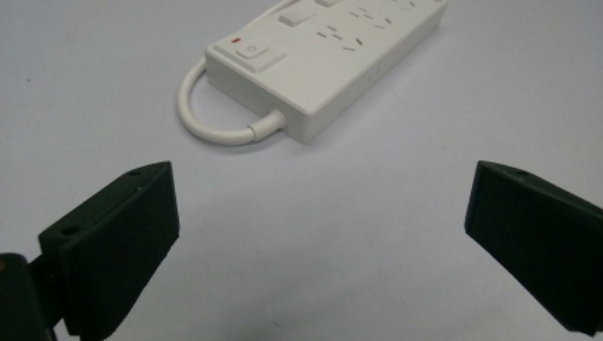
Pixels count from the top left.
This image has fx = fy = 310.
<question>i need the depth for the surface at (320,24)
Report lengths in mm. No need to be exact. Tell me briefly.</question>
<answer>The range from the camera to the surface at (320,24) is 222 mm.</answer>
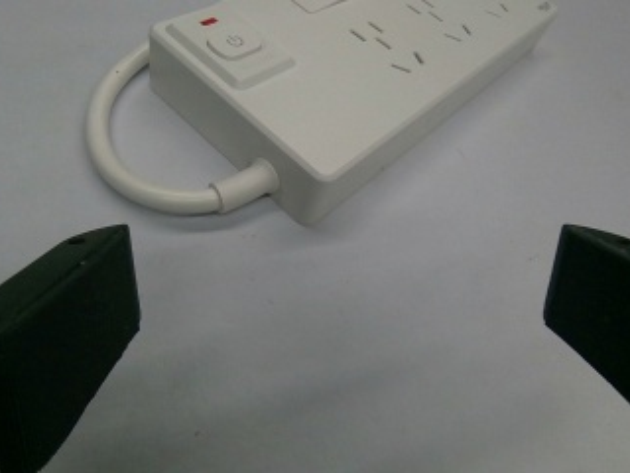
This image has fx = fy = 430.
<question>i need the depth for the surface at (50,54)
Report lengths in mm. No need to be exact. Tell me briefly.</question>
<answer>The range from the camera to the surface at (50,54) is 160 mm.</answer>
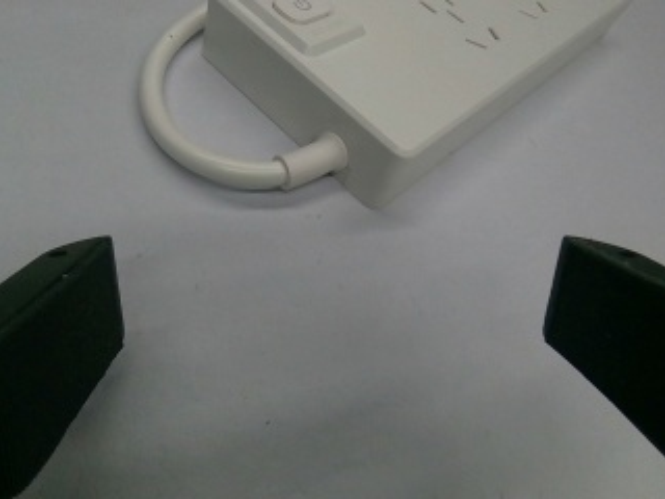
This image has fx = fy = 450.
<question>i need the depth for the surface at (435,425)
Report lengths in mm. No need to be exact. Tell me briefly.</question>
<answer>The range from the camera to the surface at (435,425) is 112 mm.</answer>
